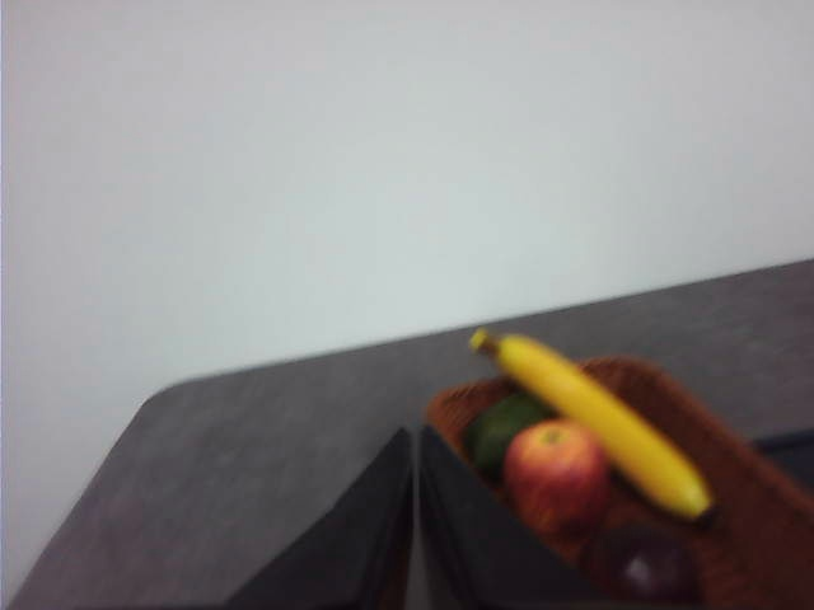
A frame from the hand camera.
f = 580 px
1. If you guide a person facing the camera toward the apple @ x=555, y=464 by clock directions, with 12 straight ahead, is it closer to 9 o'clock or 3 o'clock?
9 o'clock
2. Dragging the apple to the left in the image: toward the centre or away from the centre?
toward the centre
